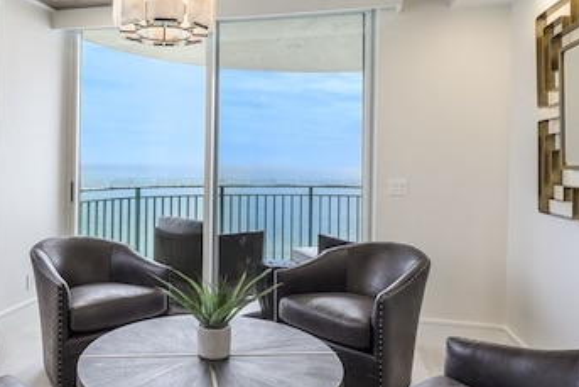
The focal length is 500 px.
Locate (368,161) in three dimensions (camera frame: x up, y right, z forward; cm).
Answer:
(26, 60, 410)

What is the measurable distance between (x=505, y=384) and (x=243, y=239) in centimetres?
261

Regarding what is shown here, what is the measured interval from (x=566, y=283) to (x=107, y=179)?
11.6 feet

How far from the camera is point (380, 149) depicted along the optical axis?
3.98 meters

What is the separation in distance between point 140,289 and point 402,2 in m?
2.77

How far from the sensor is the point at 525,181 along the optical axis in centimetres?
364

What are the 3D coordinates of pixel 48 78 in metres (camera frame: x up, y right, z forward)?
(1.00, -2.10, 4.02)

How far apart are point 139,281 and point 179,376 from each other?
1.41 meters

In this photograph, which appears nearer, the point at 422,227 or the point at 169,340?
the point at 169,340

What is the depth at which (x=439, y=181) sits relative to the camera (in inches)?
156

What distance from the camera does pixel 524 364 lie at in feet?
6.39

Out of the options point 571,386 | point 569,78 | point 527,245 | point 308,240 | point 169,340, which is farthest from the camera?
point 308,240

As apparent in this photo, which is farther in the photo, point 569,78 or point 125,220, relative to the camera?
point 125,220

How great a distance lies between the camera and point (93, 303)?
2700 mm

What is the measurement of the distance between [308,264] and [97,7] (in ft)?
9.14

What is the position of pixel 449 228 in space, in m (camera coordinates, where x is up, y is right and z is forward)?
(-0.25, 1.16, 3.98)

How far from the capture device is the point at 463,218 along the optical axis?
3.97m

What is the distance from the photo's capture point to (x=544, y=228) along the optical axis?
3.34 m

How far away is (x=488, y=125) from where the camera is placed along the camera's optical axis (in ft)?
12.8

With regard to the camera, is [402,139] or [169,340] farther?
[402,139]

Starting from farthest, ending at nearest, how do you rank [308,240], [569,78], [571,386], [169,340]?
[308,240] > [569,78] > [169,340] > [571,386]

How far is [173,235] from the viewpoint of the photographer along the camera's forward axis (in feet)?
14.3

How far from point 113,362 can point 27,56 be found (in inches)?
115
